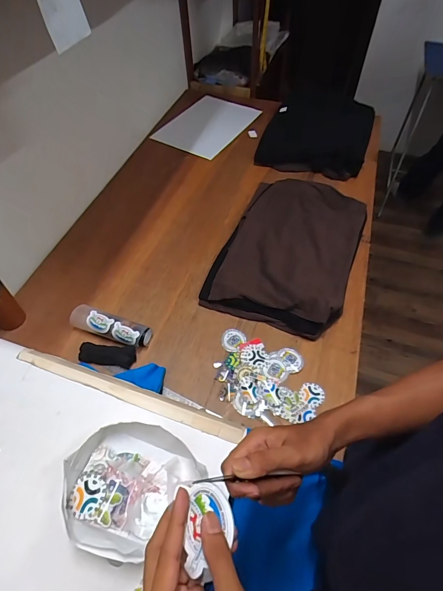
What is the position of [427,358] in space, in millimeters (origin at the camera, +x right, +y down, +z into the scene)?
(1002, 304, 1624)

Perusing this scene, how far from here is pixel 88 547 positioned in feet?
1.35

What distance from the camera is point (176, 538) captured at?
0.27m

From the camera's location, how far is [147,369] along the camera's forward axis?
74.3cm

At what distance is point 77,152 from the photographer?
3.558 ft

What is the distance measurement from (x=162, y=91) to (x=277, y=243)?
989 mm

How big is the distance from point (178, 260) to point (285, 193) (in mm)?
386

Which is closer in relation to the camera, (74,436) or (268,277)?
(74,436)

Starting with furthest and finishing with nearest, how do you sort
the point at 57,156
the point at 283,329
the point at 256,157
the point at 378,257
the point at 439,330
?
the point at 378,257 > the point at 439,330 > the point at 256,157 > the point at 57,156 > the point at 283,329

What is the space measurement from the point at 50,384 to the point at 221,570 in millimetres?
436

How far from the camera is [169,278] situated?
91.5 cm

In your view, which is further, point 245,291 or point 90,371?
point 245,291

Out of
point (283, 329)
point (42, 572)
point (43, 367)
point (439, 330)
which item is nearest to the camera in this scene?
point (42, 572)

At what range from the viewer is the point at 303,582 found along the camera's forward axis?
0.55 m

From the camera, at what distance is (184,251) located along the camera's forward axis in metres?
0.97

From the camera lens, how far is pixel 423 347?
5.426 ft

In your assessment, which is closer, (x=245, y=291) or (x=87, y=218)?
(x=245, y=291)

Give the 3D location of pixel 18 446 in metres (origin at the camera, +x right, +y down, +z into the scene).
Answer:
(-0.316, 0.236, 0.521)

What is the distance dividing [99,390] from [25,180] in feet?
2.56

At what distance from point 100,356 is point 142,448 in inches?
12.41

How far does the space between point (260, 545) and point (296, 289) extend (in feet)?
1.76

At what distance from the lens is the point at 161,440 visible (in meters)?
0.53

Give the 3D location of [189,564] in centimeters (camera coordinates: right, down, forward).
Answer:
(-2.6, 22.2, 27.5)
